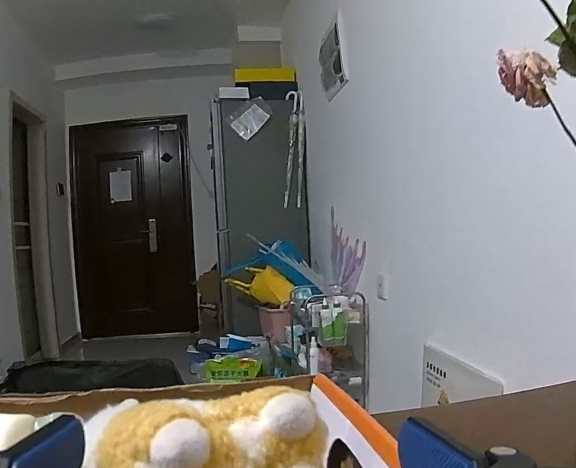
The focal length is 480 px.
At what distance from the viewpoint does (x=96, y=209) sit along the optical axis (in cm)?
440.6

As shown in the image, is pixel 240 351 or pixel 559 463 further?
pixel 240 351

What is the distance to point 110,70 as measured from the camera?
13.682 ft

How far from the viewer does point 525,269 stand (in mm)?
908

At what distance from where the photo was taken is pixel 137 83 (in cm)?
443.4

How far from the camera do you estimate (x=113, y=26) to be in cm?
350.5

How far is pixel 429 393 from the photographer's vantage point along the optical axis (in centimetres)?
129.3

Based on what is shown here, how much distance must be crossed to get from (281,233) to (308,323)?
3.576 feet

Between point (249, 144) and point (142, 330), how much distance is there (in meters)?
2.470

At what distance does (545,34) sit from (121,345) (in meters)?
4.188

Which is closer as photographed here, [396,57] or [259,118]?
[396,57]

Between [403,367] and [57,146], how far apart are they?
12.419 feet

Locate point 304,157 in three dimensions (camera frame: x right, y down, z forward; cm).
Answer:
(10.5, -47.0, 295.2)

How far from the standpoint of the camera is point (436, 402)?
4.064ft

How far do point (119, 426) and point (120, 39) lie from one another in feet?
13.987

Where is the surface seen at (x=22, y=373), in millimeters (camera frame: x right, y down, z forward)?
(-657, 332, 1030)

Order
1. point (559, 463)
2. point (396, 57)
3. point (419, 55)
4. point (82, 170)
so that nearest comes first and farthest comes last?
1. point (559, 463)
2. point (419, 55)
3. point (396, 57)
4. point (82, 170)

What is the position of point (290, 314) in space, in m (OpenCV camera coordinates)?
(0.015, 0.369, 2.214)

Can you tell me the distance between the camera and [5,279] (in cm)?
279.4

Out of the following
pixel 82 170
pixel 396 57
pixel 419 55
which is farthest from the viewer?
pixel 82 170

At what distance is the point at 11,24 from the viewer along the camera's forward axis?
9.398ft

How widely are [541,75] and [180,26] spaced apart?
3822mm
